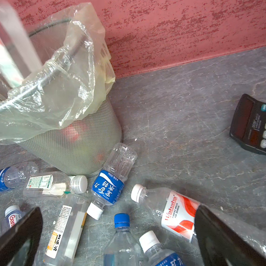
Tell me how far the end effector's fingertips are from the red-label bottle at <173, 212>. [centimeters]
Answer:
Distance from the fingertips to the red-label bottle at <173, 212>: 21.2 centimetres.
